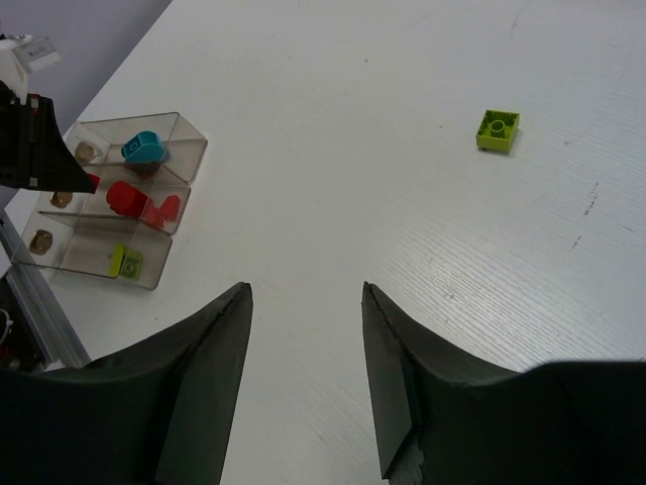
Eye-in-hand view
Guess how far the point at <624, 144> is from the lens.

The point at <624, 144> sits about 351mm away.

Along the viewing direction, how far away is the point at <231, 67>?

Approximately 621mm.

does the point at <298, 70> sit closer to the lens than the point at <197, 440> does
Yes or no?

no

